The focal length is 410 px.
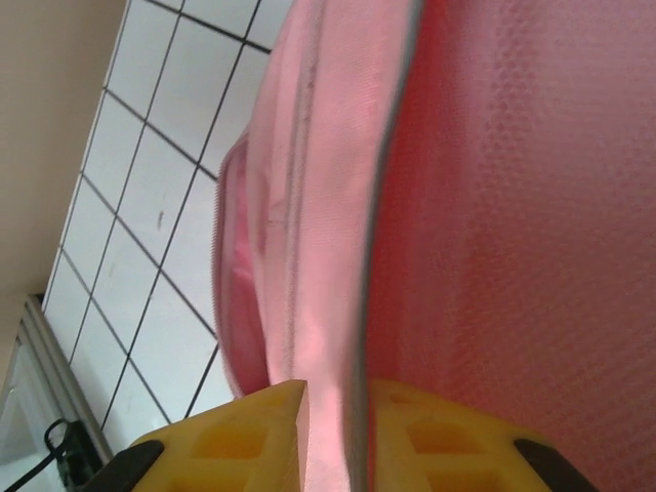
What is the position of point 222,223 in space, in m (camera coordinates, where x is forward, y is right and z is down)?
(0.203, -0.053, -0.013)

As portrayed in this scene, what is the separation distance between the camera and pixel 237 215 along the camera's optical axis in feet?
0.656

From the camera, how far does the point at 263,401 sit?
0.078 metres

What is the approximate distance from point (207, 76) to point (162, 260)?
160 millimetres

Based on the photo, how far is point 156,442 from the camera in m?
0.064

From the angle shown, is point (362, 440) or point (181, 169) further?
point (181, 169)

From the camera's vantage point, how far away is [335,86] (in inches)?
4.15

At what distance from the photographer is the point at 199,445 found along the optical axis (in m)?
0.065

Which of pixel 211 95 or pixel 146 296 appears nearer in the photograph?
pixel 211 95

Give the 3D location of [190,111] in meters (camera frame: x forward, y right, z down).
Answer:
(0.336, -0.115, -0.116)

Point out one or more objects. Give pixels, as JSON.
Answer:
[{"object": "student bag", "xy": [513, 257]}]

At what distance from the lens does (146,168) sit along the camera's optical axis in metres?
0.376

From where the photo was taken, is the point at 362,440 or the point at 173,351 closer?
the point at 362,440

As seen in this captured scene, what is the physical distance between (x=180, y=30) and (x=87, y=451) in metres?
0.428

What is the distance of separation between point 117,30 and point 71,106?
10.2 cm

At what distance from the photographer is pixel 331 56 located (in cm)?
10.7

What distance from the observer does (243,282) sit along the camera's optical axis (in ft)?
0.643

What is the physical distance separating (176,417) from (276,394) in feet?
0.980
